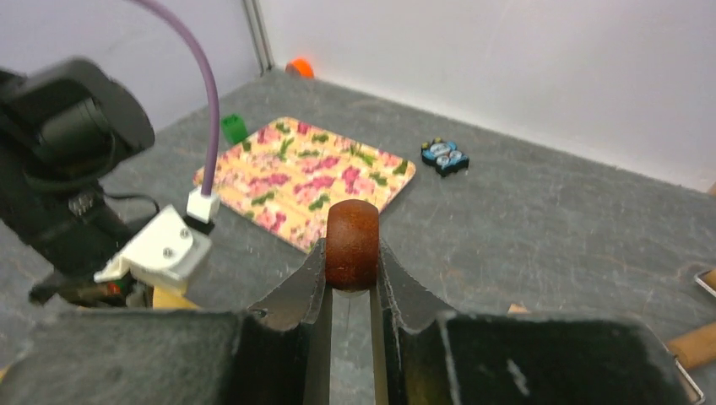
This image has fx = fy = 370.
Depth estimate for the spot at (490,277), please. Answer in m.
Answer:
0.411 m.
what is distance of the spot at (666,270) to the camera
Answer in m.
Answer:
0.398 m.
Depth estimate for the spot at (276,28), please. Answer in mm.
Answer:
849 mm.
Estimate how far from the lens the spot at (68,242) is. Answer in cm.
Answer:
26.1 cm.
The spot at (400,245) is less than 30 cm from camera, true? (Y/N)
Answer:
N.
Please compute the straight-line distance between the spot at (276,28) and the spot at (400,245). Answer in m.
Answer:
0.653 m.
